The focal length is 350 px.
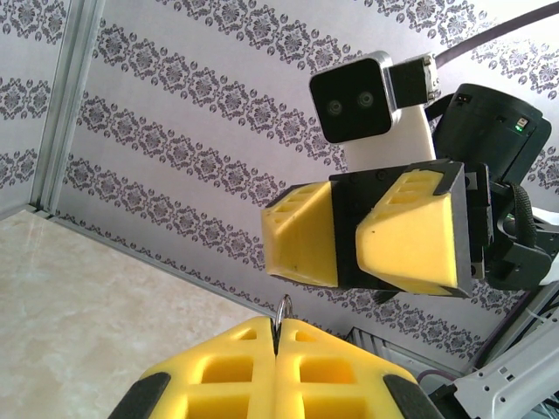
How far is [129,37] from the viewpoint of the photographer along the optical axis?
2.025 ft

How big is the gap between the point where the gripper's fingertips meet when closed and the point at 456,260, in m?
0.073

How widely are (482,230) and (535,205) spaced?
2.077 ft

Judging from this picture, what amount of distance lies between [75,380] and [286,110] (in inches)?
20.50

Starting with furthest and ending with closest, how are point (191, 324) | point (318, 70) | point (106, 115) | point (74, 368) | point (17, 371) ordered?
point (106, 115), point (318, 70), point (191, 324), point (74, 368), point (17, 371)

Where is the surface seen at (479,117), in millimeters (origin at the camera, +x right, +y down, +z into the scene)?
(134, -62, 221)

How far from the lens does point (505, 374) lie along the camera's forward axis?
415 millimetres

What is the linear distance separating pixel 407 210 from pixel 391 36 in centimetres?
56.9

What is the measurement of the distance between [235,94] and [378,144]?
1.610ft

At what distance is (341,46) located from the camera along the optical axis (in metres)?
0.591

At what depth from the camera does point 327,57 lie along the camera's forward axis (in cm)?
59.9

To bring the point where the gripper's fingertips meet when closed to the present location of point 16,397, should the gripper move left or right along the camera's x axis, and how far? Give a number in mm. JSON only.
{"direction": "left", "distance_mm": 276}

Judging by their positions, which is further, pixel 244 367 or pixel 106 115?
pixel 106 115

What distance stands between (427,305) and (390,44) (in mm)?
529

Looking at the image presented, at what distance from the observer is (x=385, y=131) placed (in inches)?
7.44

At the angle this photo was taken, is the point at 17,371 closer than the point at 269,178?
Yes

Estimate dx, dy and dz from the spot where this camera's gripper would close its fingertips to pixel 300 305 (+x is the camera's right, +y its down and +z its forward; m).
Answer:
(0.057, 0.171, 0.666)

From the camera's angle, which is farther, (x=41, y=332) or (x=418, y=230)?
(x=41, y=332)

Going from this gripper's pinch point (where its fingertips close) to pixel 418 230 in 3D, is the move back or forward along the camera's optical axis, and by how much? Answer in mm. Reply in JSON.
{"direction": "forward", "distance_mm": 26}

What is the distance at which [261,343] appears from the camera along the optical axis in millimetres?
77

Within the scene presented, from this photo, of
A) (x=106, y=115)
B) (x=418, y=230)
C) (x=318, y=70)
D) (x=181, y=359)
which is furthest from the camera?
(x=106, y=115)

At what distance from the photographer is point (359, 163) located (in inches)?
8.08

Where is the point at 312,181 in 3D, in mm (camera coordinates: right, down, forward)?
(75, -61, 674)

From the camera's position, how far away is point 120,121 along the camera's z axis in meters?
0.669

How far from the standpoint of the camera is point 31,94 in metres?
0.588

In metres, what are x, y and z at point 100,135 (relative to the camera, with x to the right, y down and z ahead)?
(-0.345, -0.153, 0.681)

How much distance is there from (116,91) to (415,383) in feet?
2.369
